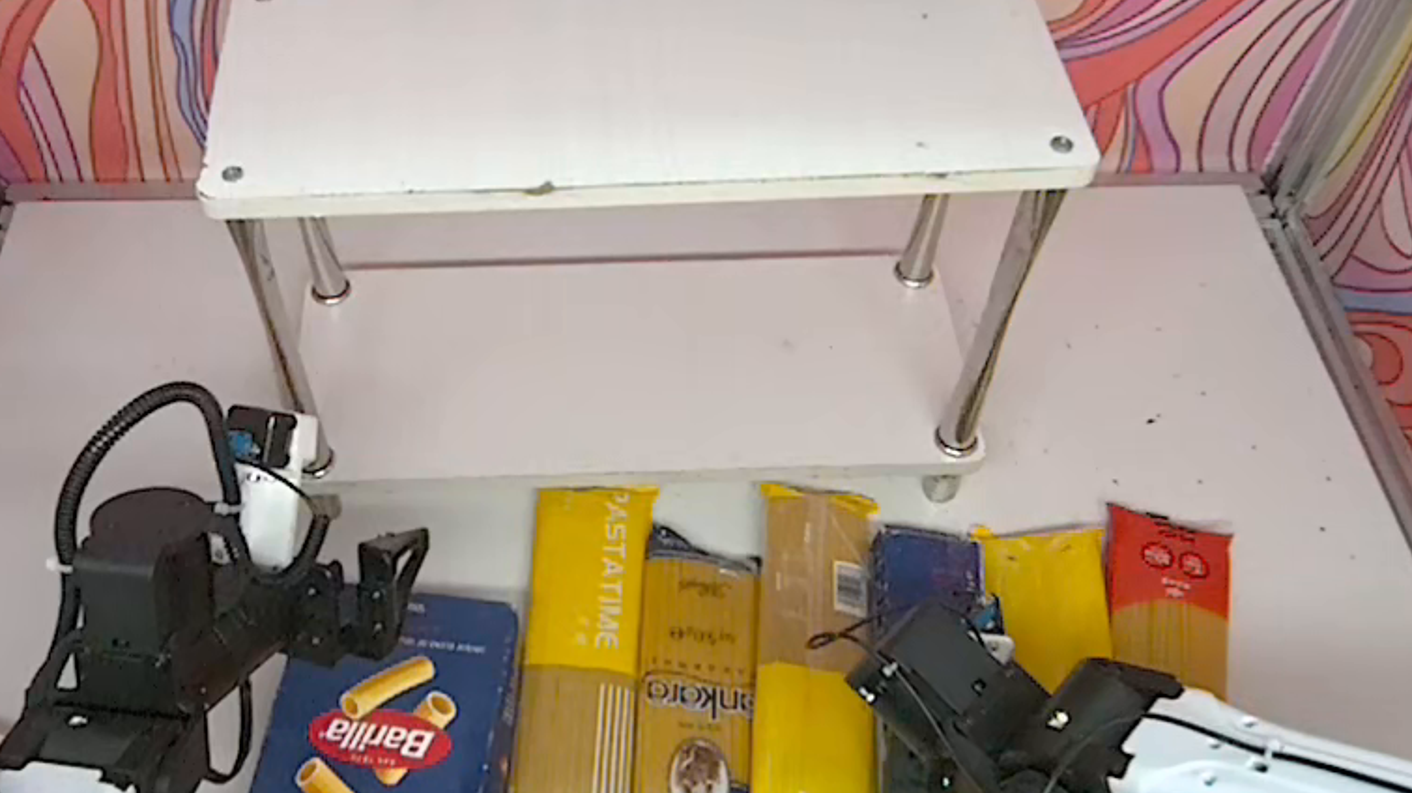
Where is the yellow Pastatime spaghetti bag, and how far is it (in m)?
(576, 722), 0.892 m
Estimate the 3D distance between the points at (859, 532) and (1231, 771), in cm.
43.2
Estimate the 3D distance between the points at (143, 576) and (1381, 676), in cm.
81.9
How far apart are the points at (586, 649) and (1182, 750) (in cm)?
43.3
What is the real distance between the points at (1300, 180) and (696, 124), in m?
0.761
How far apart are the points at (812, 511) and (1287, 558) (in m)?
0.352
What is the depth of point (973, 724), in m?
0.677
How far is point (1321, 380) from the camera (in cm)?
111.4
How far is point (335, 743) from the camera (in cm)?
83.5
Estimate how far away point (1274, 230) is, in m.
1.245
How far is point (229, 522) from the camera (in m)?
0.801
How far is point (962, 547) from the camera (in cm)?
96.0
